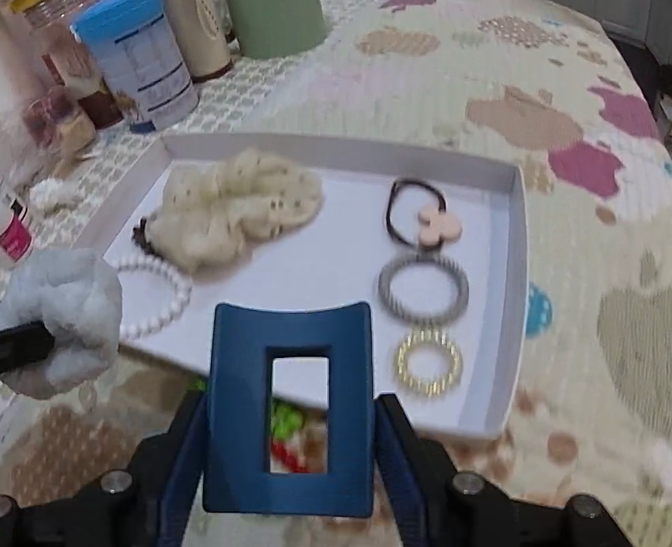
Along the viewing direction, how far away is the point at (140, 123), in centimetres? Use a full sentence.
The z-distance from the camera to the point at (140, 123) is 44.1 centimetres.
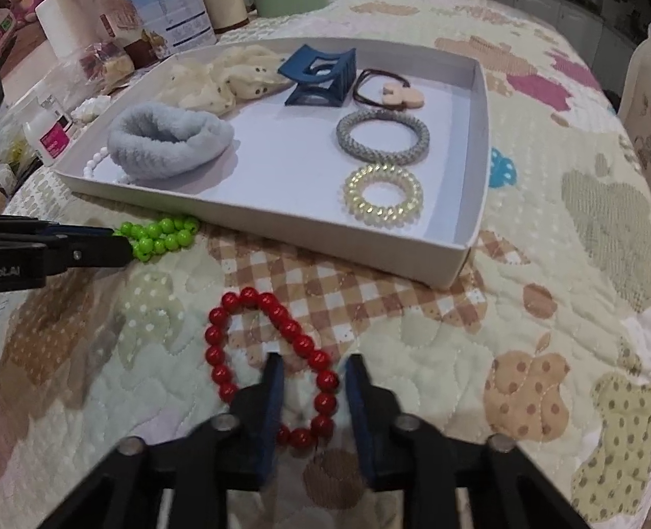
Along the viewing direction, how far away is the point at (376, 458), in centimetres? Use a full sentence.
The z-distance from the camera to the point at (376, 458) is 6.5 centimetres.
